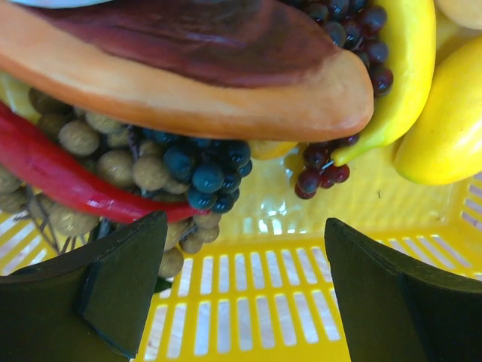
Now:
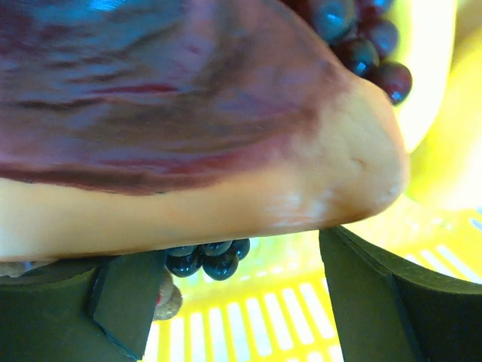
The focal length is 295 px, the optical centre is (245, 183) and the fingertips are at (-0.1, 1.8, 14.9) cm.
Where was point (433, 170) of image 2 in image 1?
[417, 150]
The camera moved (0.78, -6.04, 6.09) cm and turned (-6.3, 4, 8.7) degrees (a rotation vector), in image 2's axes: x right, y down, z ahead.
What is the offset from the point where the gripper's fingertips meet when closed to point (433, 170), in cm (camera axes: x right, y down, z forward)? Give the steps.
In image 1: (417, 150)
Lens distortion: small
Without the rotation = (417, 150) rotated by (6.3, -4, -8.7) degrees = (385, 95)
Shift in y = 95 - 170 = -75 px
Pixels from centre = 95 - 183 = -88 px
Depth = (focal length * move down - pixels from centre * move ahead) / shift = (295 * (-6.04) - (-88) * 6.09) / (-75) = (-1781.8 - (-535.92)) / (-75) = -1245.88 / (-75) = 16.6 cm
Right of the camera = (x - centre x) * depth / focal length = (433 - 245) * 16.6 / 295 = 10.6 cm
Down from the camera = (y - centre y) * depth / focal length = (170 - 183) * 16.6 / 295 = -0.7 cm
From the fingertips = (right, down, depth) - fingertips = (10.6, -0.7, 16.6) - (-0.1, 1.8, 14.9) = (10.7, -2.5, 1.7) cm
Is that point where the fingertips would close? no
